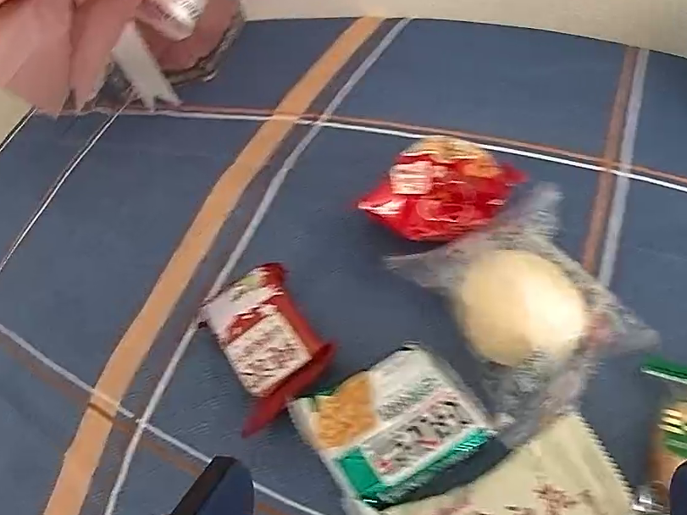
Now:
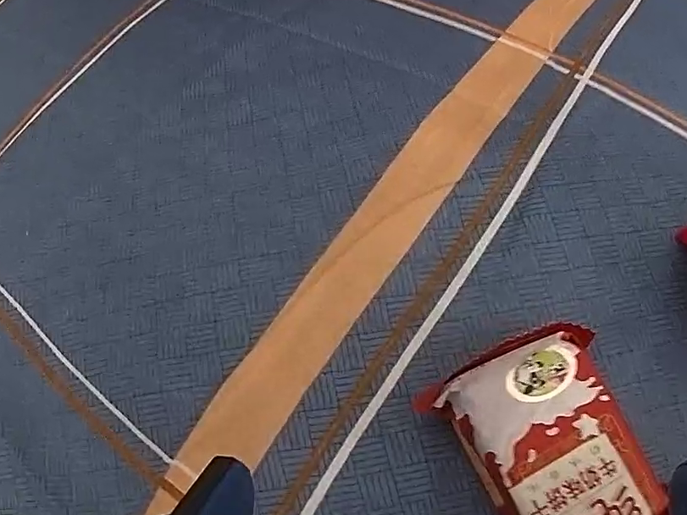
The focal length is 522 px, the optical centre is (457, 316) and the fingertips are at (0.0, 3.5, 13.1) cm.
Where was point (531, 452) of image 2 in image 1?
[235, 329]
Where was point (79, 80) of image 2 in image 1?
[41, 215]
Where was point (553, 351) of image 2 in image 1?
[252, 277]
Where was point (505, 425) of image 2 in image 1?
[223, 319]
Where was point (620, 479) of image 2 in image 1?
[285, 334]
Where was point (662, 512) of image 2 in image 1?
[317, 351]
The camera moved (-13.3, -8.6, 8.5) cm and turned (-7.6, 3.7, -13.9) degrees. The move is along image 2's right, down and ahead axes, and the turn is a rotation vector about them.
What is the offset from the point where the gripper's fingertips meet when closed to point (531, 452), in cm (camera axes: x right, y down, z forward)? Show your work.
Match in image 1: (235, 329)
Lens distortion: too large to triangulate
Depth: about 13.3 cm
Right of the camera = (x - centre x) * depth / focal length = (531 - 457) * 13.3 / 522 = 1.9 cm
Down from the camera = (y - centre y) * depth / focal length = (452 - 316) * 13.3 / 522 = 3.5 cm
From the fingertips = (right, down, depth) - fingertips = (1.9, 3.5, 13.3) - (0.0, 3.5, 13.1) = (1.9, 0.0, 0.2) cm
Between the fingers? yes
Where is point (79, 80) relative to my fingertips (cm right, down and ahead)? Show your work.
Match in image 1: (41, 215)
Lens distortion: too large to triangulate
Depth: about 19.7 cm
Right of the camera: about -19.7 cm
Down from the camera: about -12.2 cm
From the fingertips = (right, down, depth) - fingertips = (-19.7, -12.2, 19.7) - (0.0, 3.5, 13.1) = (-19.7, -15.7, 6.6) cm
Between the fingers? no
